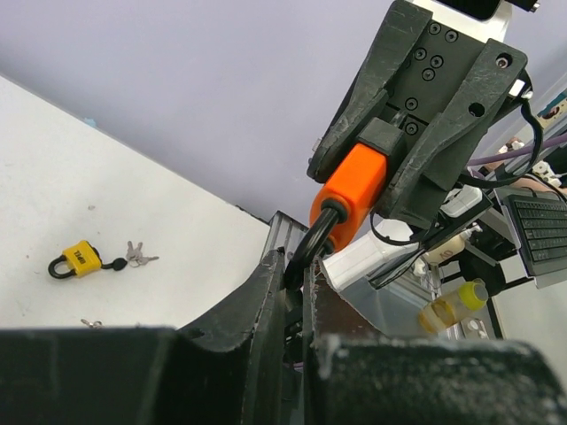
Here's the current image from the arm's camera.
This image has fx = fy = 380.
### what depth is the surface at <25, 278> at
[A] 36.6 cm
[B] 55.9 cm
[B]

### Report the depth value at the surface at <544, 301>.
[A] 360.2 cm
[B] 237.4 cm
[B]

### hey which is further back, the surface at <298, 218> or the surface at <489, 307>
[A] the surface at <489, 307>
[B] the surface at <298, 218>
[A]

